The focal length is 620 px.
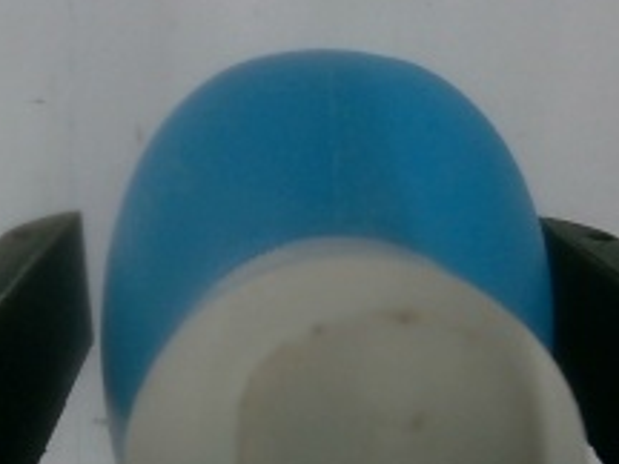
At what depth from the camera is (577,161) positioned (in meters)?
0.232

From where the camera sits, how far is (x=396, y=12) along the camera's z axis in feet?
0.725

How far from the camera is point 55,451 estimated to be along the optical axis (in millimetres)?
236

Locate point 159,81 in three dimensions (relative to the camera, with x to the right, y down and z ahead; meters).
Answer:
(-0.054, -0.054, 0.219)

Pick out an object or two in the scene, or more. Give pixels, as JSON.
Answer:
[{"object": "bottle", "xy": [328, 319]}]

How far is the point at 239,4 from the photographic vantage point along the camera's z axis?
0.217 m

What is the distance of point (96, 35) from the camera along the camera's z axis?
216mm

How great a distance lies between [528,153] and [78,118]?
16.2cm

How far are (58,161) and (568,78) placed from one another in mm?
185

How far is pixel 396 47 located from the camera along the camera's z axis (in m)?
0.223

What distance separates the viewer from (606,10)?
225mm

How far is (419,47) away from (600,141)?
0.237ft

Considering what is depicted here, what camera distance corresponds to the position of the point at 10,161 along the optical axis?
0.220 m

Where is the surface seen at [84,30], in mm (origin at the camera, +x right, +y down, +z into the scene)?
(-81, -72, 215)

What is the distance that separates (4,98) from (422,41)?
0.152 meters
